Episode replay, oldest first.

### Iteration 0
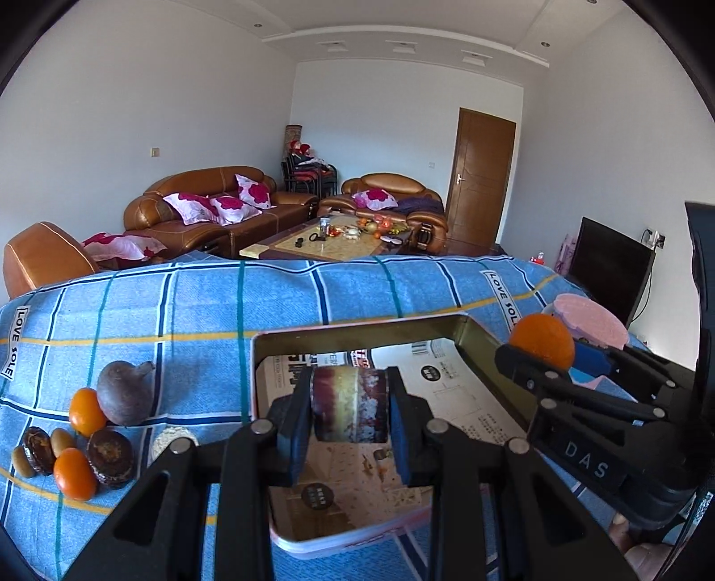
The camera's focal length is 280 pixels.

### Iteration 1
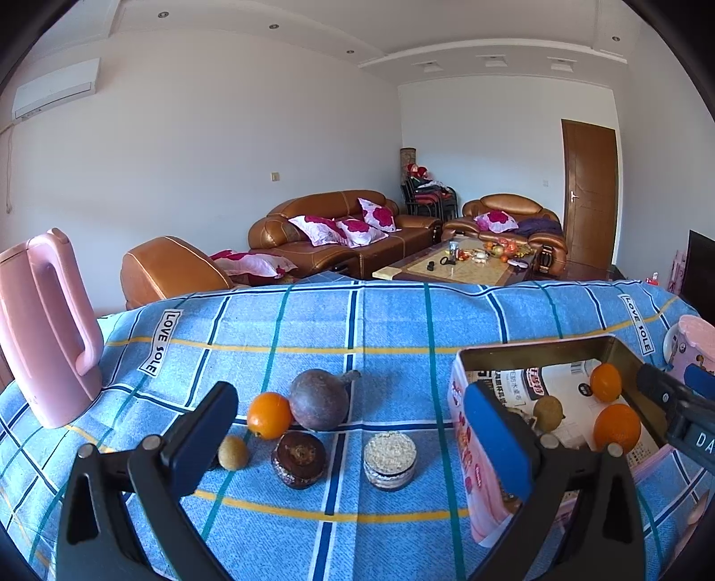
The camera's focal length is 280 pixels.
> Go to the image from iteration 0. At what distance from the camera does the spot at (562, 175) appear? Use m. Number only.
1.94
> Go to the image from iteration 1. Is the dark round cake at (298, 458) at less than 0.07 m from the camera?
No.
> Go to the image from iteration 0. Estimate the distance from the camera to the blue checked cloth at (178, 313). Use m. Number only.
0.22
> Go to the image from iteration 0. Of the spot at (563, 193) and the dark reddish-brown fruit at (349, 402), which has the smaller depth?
dark reddish-brown fruit at (349, 402)
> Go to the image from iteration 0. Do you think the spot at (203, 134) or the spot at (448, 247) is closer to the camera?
spot at (203, 134)
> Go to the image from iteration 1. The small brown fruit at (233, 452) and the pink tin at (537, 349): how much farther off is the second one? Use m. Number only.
0.05
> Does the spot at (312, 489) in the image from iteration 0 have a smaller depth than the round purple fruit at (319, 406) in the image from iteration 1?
Yes.
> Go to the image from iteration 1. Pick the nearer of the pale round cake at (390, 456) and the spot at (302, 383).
pale round cake at (390, 456)
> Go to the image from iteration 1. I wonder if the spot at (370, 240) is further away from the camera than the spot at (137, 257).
Yes.
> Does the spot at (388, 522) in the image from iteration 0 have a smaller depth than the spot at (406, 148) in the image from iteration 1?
Yes.
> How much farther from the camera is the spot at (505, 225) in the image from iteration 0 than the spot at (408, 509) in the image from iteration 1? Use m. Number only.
3.45
